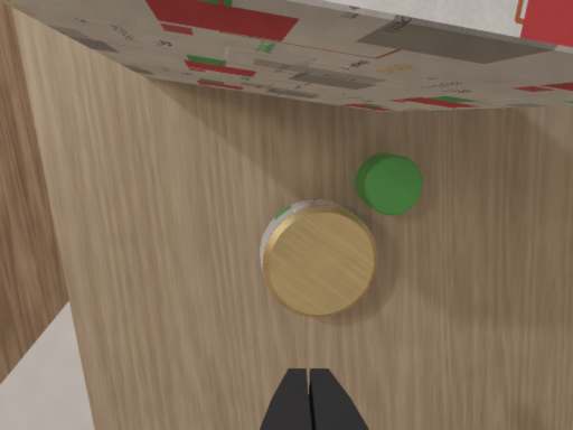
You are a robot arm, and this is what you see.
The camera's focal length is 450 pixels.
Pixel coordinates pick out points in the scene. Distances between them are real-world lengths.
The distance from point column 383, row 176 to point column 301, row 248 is 7.8 cm.
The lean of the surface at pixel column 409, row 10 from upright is 89°.
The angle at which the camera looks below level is 75°.
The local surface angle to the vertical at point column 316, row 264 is 90°.
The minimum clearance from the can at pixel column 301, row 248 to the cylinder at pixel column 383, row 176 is 1.2 cm.
